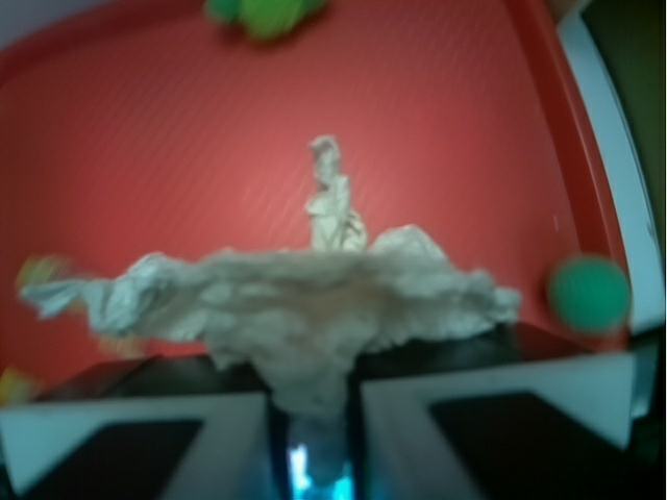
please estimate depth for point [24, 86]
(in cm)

Roughly 21.5 cm

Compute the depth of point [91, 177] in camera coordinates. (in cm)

Roughly 20.9 cm

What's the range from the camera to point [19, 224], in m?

Roughly 0.207 m

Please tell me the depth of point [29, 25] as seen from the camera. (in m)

Roughly 0.218 m

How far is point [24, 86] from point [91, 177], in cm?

Roughly 9.2 cm

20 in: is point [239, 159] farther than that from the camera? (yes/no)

No

